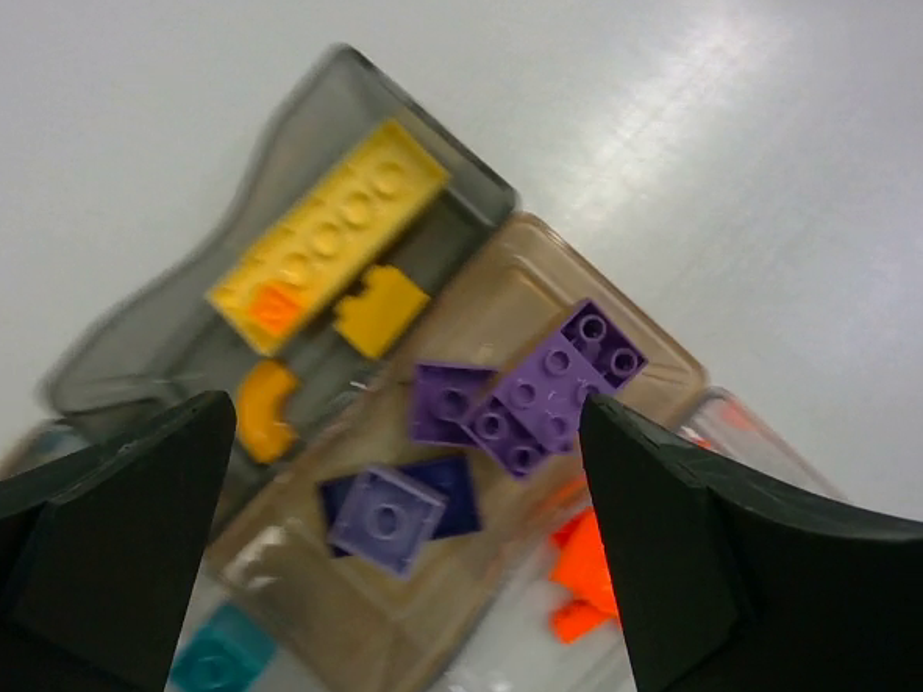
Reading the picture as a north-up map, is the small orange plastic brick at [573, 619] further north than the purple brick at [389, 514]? No
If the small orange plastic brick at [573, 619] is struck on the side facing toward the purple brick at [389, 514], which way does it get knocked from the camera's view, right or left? Right
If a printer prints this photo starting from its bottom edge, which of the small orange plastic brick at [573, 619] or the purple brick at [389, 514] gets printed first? The small orange plastic brick
